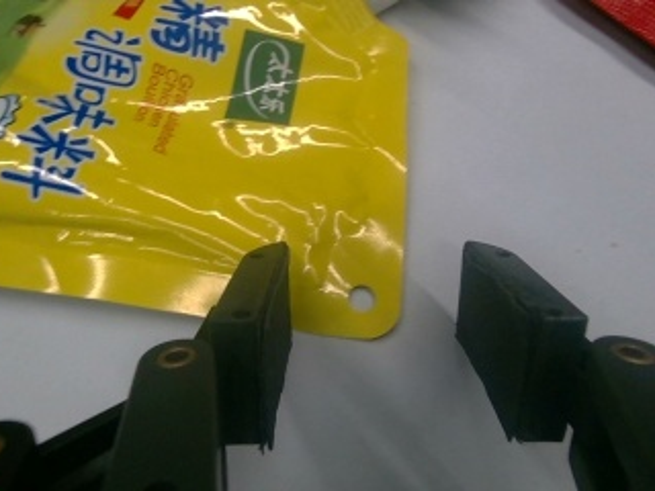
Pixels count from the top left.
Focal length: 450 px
Operator: between pixel (70,281) and pixel (461,23) which is further from camera
Robot: Pixel (461,23)
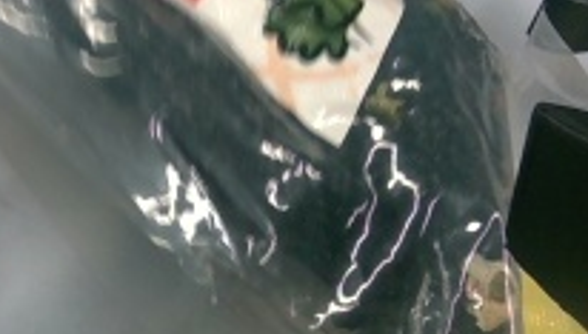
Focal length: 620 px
Operator: between pixel (558,221) and pixel (500,1) which is further from camera
Robot: Pixel (500,1)
